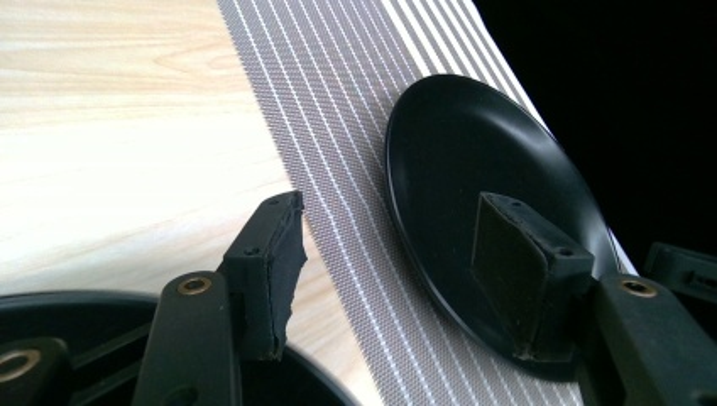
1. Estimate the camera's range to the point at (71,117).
6.1 in.
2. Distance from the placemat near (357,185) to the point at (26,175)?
5.8 in.
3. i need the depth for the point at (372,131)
9.5 in.
